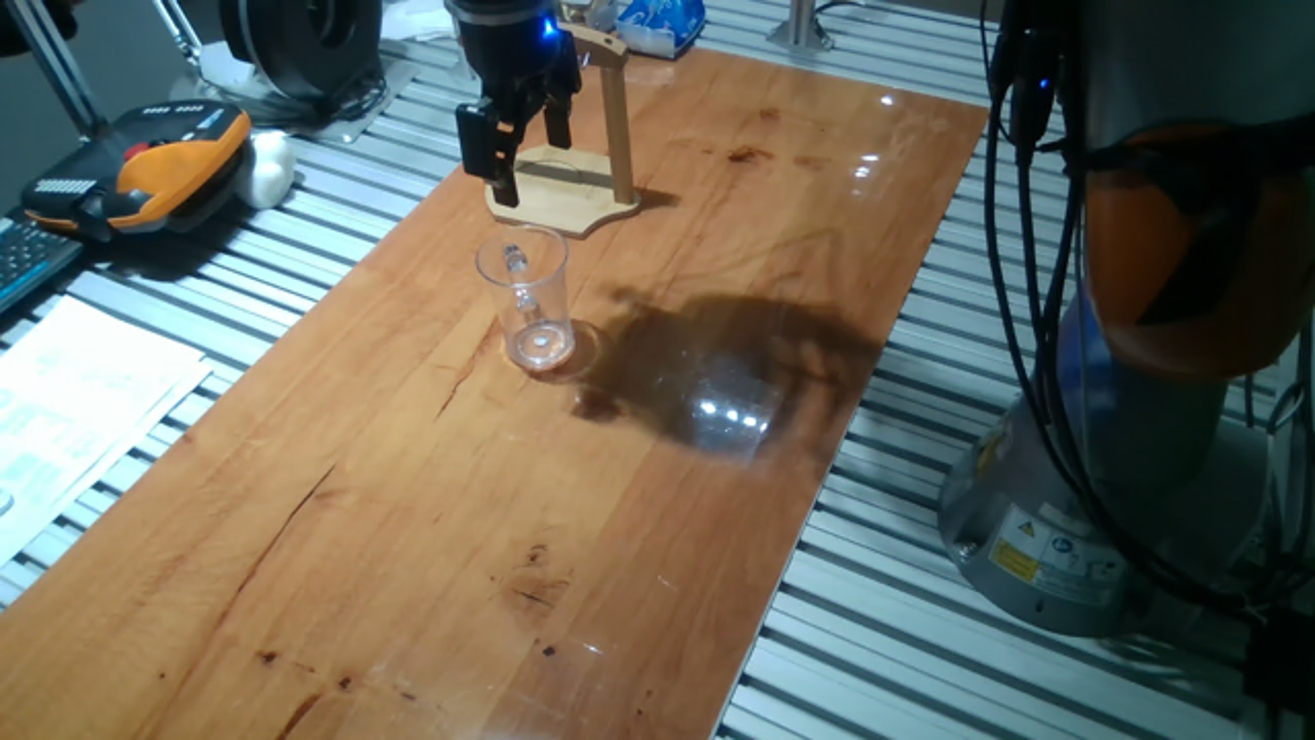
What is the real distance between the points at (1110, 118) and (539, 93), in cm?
45.5
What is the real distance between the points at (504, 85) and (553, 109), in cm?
10.1
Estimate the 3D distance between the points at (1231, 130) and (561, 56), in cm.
52.0
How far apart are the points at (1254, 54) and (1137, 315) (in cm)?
13.6
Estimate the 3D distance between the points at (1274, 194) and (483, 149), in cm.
52.4
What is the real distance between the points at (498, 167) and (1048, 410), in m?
0.463
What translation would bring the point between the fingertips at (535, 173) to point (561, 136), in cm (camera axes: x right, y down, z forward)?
2.2, -3.6, 1.4
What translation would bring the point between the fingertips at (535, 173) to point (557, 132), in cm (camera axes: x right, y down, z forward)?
1.9, -4.0, 1.3
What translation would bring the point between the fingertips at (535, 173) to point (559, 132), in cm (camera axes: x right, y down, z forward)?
2.1, -3.9, 1.2
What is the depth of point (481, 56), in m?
0.718
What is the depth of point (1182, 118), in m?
0.461
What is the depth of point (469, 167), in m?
0.758
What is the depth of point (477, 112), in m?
0.722
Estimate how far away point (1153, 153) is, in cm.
47.3
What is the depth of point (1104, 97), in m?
0.486
